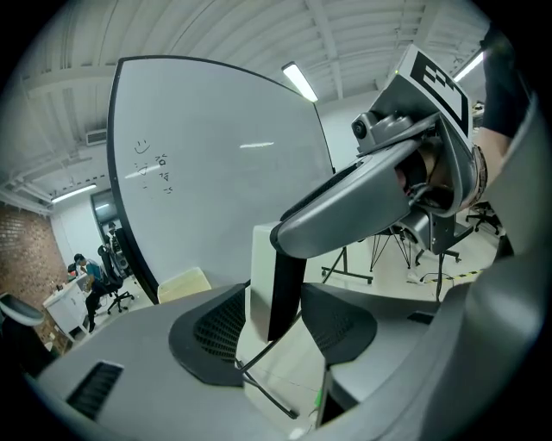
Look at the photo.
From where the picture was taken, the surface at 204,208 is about 33.9 centimetres away.
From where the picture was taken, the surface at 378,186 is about 6.1 centimetres away.
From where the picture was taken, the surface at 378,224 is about 6.6 centimetres away.
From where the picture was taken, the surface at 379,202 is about 6.3 centimetres away.
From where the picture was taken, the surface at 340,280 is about 128.0 centimetres away.
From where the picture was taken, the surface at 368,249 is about 157.4 centimetres away.
